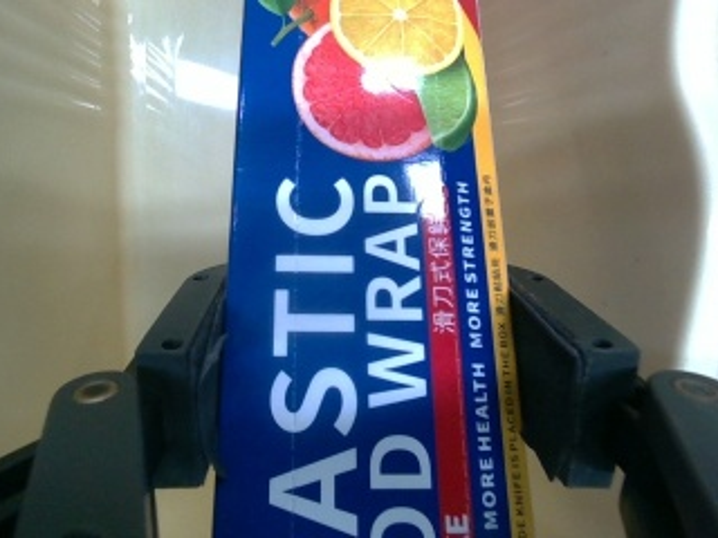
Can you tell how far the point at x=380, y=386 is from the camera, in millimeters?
83 mm
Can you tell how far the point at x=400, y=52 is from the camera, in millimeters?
98 mm
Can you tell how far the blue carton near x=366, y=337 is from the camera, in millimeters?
85 mm
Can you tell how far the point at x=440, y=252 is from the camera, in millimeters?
90 mm
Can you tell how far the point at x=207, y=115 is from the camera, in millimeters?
215 mm
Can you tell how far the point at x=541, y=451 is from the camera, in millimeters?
84 mm
